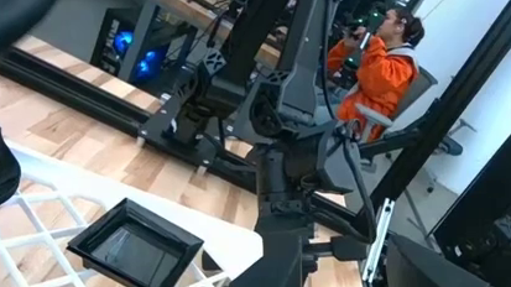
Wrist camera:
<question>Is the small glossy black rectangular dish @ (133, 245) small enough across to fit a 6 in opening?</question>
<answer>Yes</answer>
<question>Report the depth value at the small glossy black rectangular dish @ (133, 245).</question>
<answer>25.7 cm</answer>
